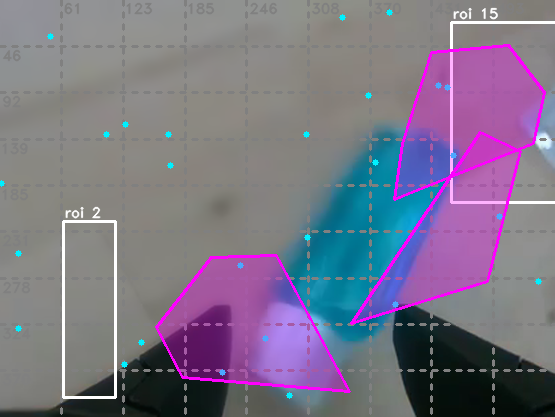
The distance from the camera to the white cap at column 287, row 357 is 11 cm.
